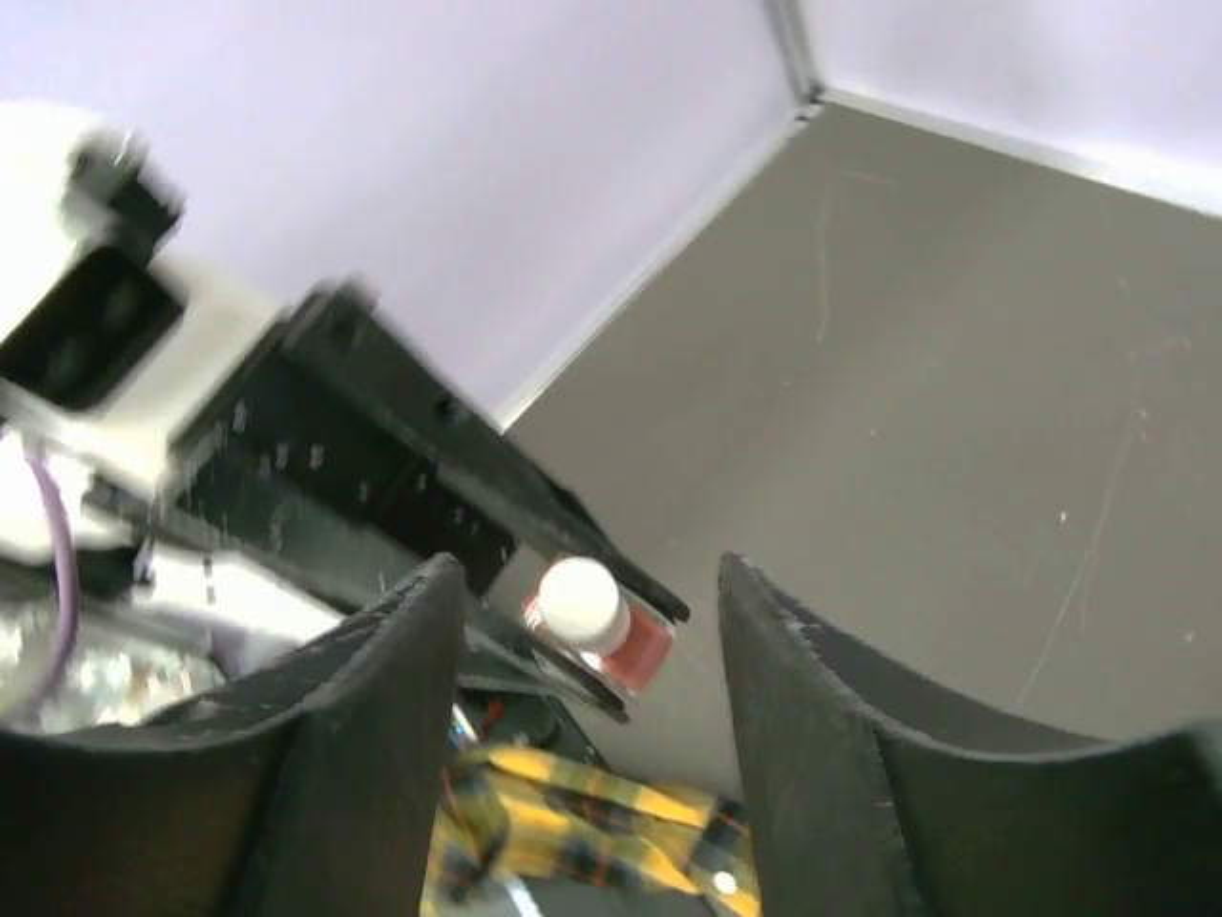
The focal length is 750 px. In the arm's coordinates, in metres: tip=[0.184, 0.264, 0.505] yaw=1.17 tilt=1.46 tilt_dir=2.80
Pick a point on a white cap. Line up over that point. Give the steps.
White cap: at (583, 610)
Going straight down, the gripper lands at: (633, 602)
Offset right in the picture ≈ -0.010 m
Offset up in the picture ≈ -0.002 m
Picture right, in the arm's axes = (cos(yaw), sin(yaw)) = (cos(1.17), sin(1.17)) = (0.390, 0.921)
Picture up, in the arm's axes = (-sin(yaw), cos(yaw)) = (-0.921, 0.390)
Move = offset right × picture right + offset up × picture up = -0.010 × (0.390, 0.921) + (-0.002) × (-0.921, 0.390) = (-0.002, -0.010) m
New position = tip + move = (0.184, 0.264) + (-0.002, -0.010) = (0.182, 0.254) m
Length of the move = √((-0.002)² + (-0.010)²) = 0.010 m
Lined up already (within 0.02 m)? 0.010 < 0.02, so yes
